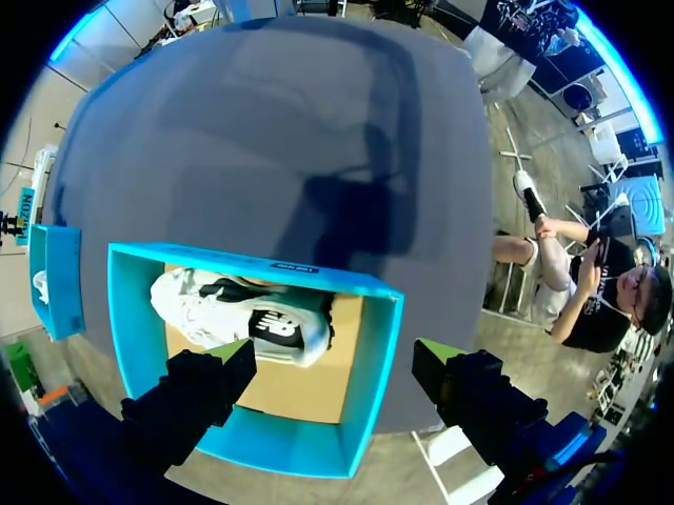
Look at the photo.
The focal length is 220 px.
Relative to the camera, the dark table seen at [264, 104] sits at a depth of 32.1 centimeters.
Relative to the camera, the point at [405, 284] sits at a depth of 34.5 centimeters.
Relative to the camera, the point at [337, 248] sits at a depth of 33.7 centimeters.
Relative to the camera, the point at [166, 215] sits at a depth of 31.8 centimeters.
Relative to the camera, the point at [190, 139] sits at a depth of 31.5 centimeters.
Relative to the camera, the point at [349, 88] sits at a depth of 32.9 centimeters.
